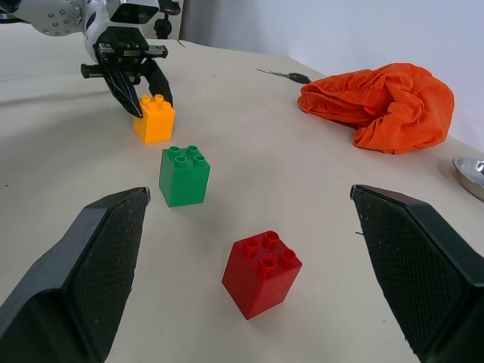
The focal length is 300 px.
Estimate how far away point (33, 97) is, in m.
0.342
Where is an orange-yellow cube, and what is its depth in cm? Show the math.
Position in the image: (153, 128)
Endpoints: (150, 142), (159, 94)
Span in pixels = sqrt((159 - 150)**2 + (142 - 94)**2) = 49 px
True span ~ 5.1 cm
Depth = focal length * true span / span in pixels = 300 * 5.1 / 49 = 31.2 cm
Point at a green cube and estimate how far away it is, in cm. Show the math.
Position in the image: (185, 169)
Endpoints: (184, 148), (184, 205)
Span in pixels = 205 - 148 = 57 px
True span ~ 4.9 cm
Depth = focal length * true span / span in pixels = 300 * 4.9 / 57 = 25.8 cm
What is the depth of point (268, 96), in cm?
57.5
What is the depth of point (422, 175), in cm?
42.4
